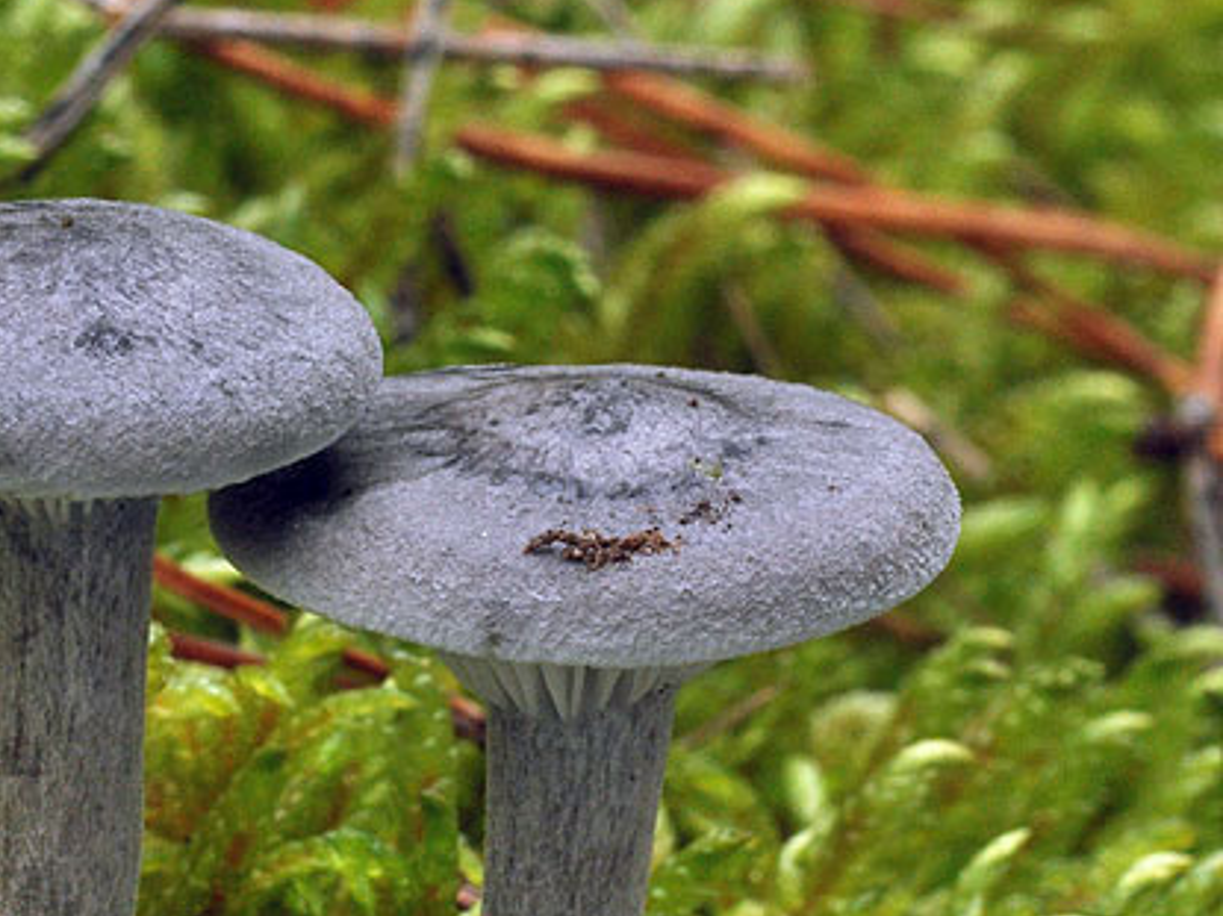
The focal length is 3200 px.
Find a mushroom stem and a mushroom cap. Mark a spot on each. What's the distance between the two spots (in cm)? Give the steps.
Mushroom stem: at (51, 820), depth ≈ 14.6 cm
Mushroom cap: at (623, 478), depth ≈ 13.4 cm
Offset across the image ≈ 2.9 cm
Depth offset = 14.6 - 13.4 = 1.2 cm
Straight-line distance = √(offset across the image² + depth offset²) = √(2.9² + 1.2²) = 3.1 cm
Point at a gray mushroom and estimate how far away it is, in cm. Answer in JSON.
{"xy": [69, 537], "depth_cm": 14.1}
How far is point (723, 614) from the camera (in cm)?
12.8
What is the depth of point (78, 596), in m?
0.142
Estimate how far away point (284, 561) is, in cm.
13.6
